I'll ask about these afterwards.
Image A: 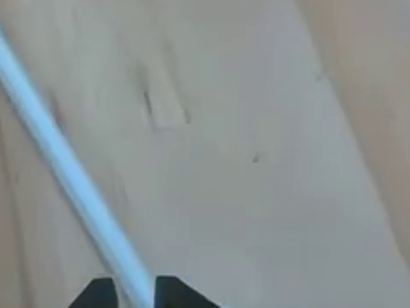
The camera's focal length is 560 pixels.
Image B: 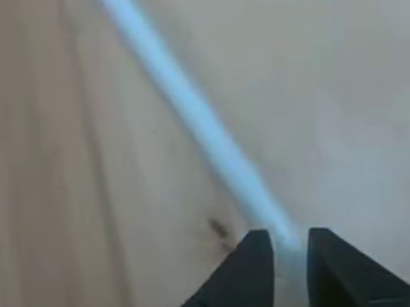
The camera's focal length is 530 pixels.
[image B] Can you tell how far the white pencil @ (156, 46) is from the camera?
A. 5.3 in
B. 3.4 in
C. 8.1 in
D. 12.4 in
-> A.
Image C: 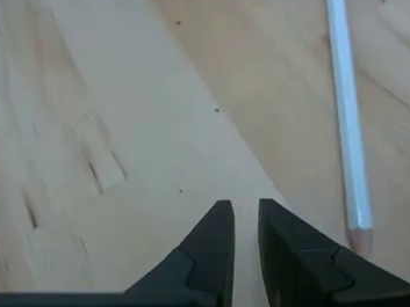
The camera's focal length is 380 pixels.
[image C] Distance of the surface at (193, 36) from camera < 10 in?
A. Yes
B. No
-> A.
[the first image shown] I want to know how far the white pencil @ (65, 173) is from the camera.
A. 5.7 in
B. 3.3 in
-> A.
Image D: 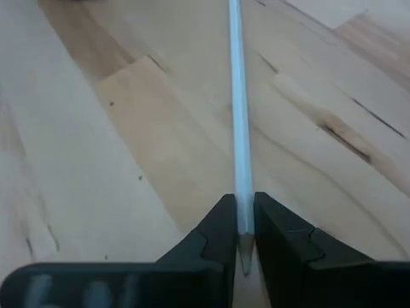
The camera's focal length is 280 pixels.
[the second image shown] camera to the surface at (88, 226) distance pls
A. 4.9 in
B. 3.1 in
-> A.
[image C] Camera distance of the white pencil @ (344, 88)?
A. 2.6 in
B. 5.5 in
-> B.
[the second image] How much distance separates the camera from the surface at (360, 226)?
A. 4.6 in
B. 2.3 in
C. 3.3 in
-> A.
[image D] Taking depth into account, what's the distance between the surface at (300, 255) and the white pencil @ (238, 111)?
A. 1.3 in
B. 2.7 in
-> B.
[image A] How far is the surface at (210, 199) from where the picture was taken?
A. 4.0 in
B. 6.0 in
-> B.
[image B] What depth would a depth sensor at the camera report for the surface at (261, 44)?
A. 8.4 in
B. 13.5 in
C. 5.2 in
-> C.
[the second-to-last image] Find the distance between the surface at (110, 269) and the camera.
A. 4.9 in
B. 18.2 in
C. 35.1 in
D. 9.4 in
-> A.
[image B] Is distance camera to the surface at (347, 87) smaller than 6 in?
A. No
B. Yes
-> B.
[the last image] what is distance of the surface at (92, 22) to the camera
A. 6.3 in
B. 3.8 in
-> A.
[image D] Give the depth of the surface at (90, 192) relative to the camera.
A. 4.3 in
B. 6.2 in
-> A.
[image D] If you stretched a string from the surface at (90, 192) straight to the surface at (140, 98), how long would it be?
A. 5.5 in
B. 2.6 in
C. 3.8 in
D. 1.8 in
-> D.
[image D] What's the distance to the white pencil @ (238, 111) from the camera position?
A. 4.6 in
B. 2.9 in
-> A.
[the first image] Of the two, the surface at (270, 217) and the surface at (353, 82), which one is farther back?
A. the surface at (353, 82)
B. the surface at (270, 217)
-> A.
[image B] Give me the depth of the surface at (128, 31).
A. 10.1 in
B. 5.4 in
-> B.
